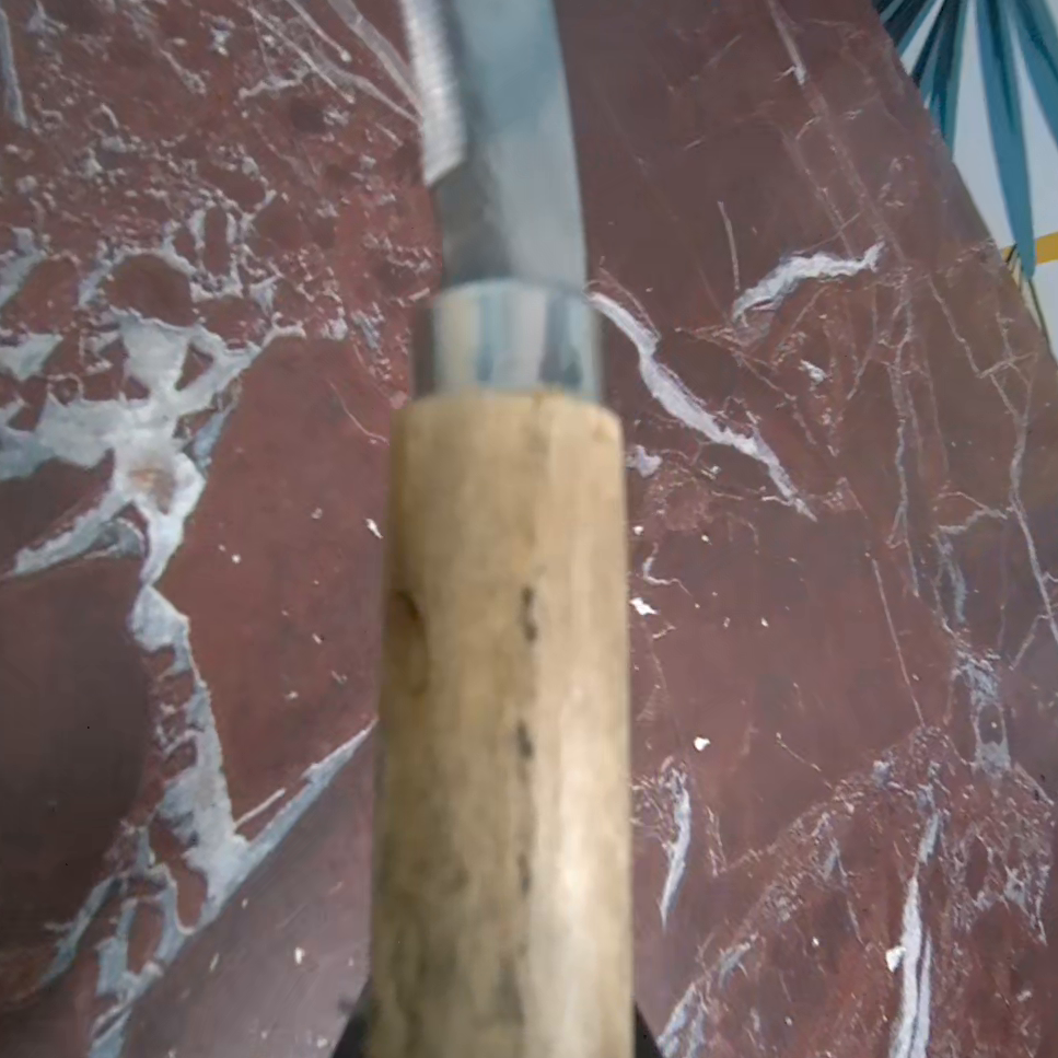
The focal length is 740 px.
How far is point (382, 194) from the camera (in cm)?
19.4
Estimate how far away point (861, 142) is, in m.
0.350
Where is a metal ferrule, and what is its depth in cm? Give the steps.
Pixel: (506, 336)
Endpoints: (417, 335), (597, 341)
Size in the image = √((597 − 417)² + (341 − 335)²) = 180 px
Actual size ≈ 1.5 cm
Depth = focal length × actual size ÷ size in the image = 740 × 1.5 ÷ 180 = 6.2 cm
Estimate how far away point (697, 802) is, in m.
0.208
